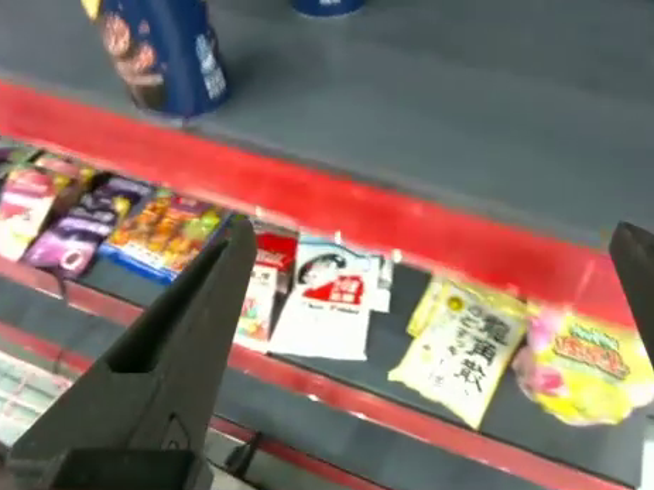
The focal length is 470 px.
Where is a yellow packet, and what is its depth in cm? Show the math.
Location: (468, 324)
Opposite edges: (410, 322), (505, 369)
Apparent size = sqrt((505 - 410)**2 + (369 - 322)**2) = 106 px
Actual size ~ 15.0 cm
Distance = focal length * actual size / apparent size = 470 * 15.0 / 106 = 66.5 cm
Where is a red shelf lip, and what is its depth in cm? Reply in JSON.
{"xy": [34, 345], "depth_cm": 115.8}
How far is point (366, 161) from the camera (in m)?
0.289
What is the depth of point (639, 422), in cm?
63.4
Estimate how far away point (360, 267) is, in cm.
69.8
